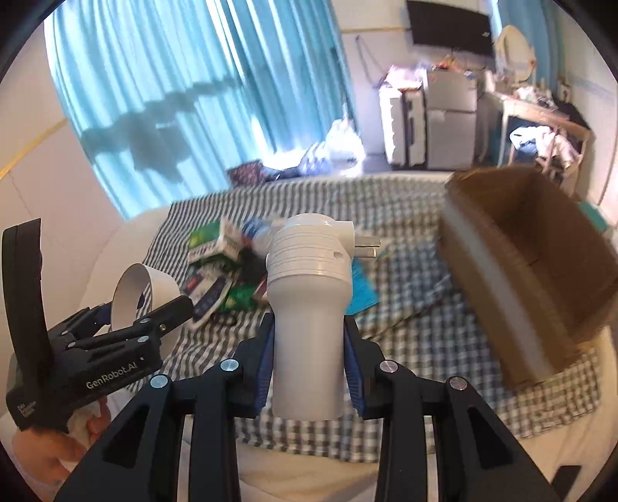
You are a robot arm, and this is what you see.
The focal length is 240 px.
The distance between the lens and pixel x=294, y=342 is 93 mm.
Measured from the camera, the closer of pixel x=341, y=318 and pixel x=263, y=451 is pixel x=341, y=318.
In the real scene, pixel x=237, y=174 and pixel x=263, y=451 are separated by 1842 mm, point to point.
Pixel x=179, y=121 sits 1077 mm from the camera.
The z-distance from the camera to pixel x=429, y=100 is 1193 mm.
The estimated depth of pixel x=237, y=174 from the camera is 1749 mm.
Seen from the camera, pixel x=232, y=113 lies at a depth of 1642 mm.
